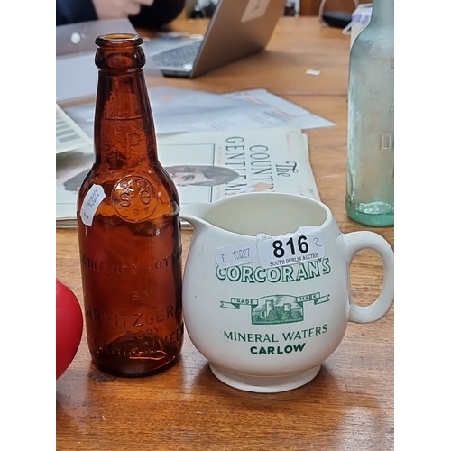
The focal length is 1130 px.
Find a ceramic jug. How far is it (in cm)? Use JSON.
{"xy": [272, 287], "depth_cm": 65.2}
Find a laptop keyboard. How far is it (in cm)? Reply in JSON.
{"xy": [178, 55], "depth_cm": 162.0}
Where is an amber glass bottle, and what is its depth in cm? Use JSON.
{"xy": [128, 226], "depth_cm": 69.5}
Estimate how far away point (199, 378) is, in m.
0.700
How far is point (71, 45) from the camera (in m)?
1.490
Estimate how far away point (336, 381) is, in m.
0.695
